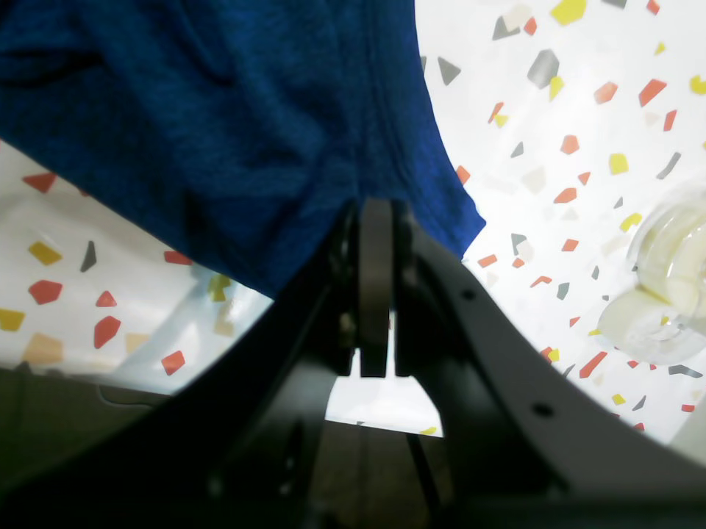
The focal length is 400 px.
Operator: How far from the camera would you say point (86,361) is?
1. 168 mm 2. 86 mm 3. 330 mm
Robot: 1
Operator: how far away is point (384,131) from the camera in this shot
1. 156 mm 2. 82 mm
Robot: 1
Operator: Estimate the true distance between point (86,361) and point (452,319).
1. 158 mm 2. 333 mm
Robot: 1
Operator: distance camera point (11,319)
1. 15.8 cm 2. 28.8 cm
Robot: 1
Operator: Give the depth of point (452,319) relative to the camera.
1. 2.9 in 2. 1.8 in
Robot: 1
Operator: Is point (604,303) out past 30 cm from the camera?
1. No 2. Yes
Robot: 1
